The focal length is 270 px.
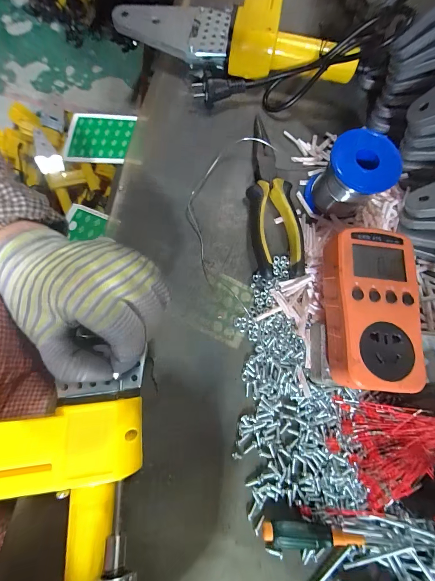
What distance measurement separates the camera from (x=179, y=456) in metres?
0.228

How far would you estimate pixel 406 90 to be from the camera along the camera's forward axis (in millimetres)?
275

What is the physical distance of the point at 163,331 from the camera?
24.5 cm

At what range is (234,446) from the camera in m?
0.231

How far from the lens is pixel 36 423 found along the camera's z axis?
0.175 meters

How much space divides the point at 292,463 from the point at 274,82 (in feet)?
1.239

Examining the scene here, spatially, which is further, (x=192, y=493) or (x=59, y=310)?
(x=192, y=493)

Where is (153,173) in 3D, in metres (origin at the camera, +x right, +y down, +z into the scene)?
(-0.067, -0.123, 0.278)

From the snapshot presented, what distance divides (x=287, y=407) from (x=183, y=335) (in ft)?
0.367

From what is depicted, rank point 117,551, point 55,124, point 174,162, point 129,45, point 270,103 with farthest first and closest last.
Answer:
point 129,45 → point 55,124 → point 270,103 → point 174,162 → point 117,551

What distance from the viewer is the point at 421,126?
24.9 centimetres

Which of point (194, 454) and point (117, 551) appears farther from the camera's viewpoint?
point (194, 454)

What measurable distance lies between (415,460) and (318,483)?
0.079 metres

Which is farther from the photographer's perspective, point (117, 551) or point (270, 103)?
point (270, 103)

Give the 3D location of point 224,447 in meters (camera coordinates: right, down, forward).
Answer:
(0.006, 0.131, 0.232)

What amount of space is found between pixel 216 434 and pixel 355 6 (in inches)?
21.00

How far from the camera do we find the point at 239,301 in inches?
10.28

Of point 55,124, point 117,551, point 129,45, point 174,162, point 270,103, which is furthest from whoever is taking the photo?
point 129,45

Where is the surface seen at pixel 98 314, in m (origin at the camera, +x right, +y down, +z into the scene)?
(-0.071, 0.014, 0.159)

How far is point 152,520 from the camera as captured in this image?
0.214m

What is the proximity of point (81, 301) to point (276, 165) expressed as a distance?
0.238 m

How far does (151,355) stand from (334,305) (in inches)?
6.24

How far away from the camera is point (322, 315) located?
241 millimetres
